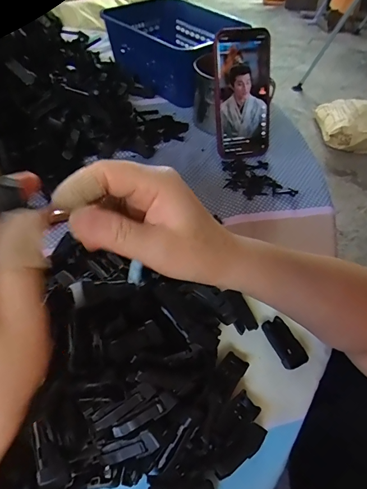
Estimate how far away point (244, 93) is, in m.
0.46
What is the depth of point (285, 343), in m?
0.30
